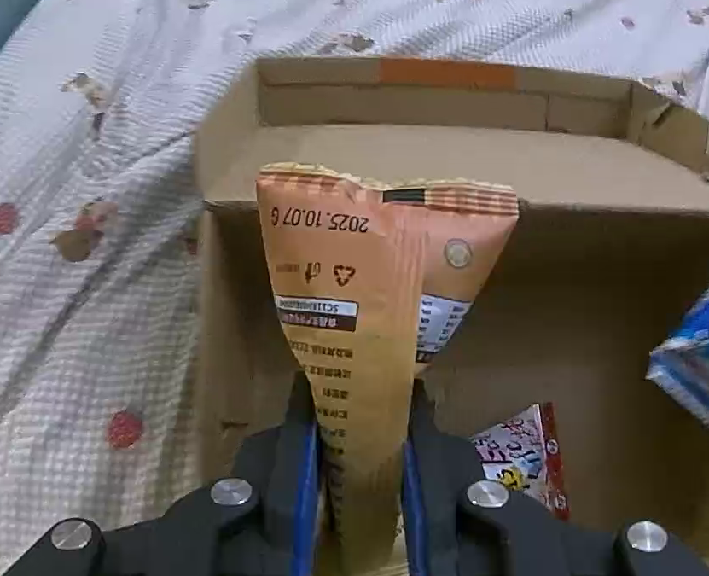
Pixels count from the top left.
How far into the scene is pixel x=102, y=544, counting from the camera? A rough figure will do. roughly 68 millimetres
Tell me the distance from the viewpoint to the open cardboard box at x=523, y=113. A rough figure will do. roughly 353 millimetres
Locate the checked bedspread and estimate the distance from the camera (millimetres). x=28, y=310, 295 millimetres
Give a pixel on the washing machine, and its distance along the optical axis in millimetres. I can't answer that: there isn't a washing machine in the photo.
Work out how far the orange snack packet at x=377, y=300 is from the camera's viewpoint. A rough figure will do. roughly 102 millimetres
What's the distance to pixel x=473, y=484 from the camera position? A rough figure will do. roughly 81 millimetres
